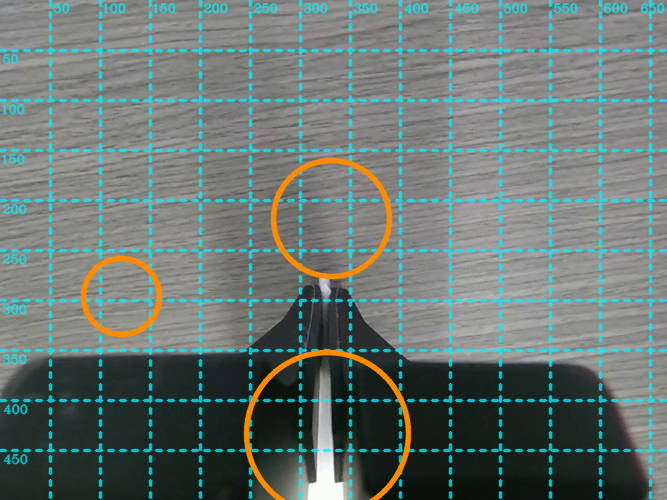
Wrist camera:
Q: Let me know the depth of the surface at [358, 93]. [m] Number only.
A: 0.149
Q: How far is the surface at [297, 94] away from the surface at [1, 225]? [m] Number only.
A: 0.119
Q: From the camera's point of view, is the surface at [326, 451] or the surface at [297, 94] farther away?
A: surface at [297, 94]
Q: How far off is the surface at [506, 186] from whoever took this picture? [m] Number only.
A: 0.151
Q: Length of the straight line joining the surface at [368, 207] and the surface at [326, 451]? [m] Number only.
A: 0.082
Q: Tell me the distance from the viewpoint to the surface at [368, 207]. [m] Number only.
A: 0.152
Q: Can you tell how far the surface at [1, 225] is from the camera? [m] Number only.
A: 0.151
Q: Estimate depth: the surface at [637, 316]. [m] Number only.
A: 0.155
